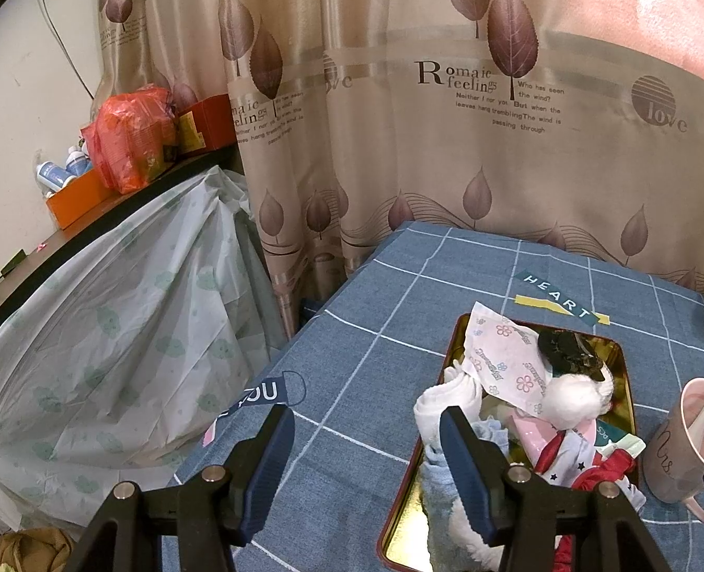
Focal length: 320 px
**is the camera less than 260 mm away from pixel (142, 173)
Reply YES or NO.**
NO

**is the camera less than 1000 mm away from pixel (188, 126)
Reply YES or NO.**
YES

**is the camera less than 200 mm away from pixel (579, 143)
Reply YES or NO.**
NO

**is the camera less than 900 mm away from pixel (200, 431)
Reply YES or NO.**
YES

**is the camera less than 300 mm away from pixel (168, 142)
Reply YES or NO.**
NO

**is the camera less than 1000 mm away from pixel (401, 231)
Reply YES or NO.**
YES

